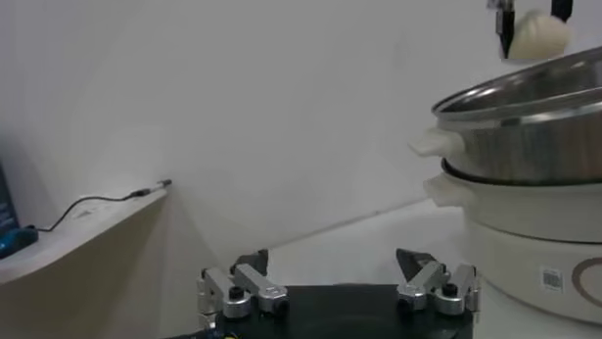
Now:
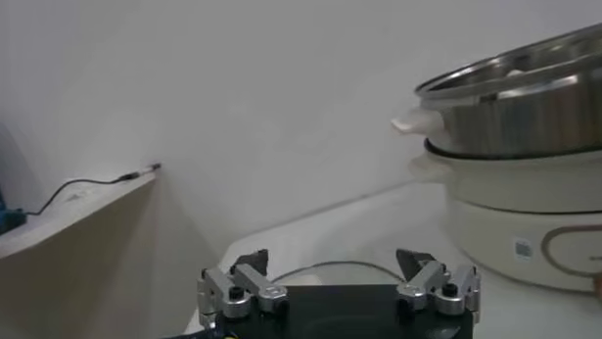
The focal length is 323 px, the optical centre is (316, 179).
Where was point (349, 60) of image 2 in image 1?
[361, 76]
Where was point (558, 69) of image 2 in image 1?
[587, 94]
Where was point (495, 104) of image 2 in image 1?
[518, 128]
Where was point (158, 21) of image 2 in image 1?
[171, 39]
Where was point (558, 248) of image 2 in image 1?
[590, 280]
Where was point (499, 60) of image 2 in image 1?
[518, 77]
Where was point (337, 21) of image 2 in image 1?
[349, 37]
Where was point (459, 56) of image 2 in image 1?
[478, 71]
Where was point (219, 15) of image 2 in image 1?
[232, 33]
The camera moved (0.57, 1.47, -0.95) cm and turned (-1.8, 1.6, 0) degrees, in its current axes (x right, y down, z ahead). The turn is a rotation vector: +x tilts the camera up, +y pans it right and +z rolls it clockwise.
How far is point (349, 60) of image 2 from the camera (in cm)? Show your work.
In image 1: (361, 76)
Lens distortion: small
Without the rotation = (361, 76) rotated by (1.8, -1.6, 0) degrees = (352, 65)
Disparity in y = 65 − 60 = 5 px, too small to triangulate
Estimated depth ≈ 64.9 cm
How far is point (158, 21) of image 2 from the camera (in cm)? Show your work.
In image 1: (171, 39)
Lens distortion: small
Without the rotation = (171, 39) rotated by (1.8, -1.6, 0) degrees = (158, 25)
Disparity in y = 25 − 21 = 4 px, too small to triangulate
Estimated depth ≈ 62.2 cm
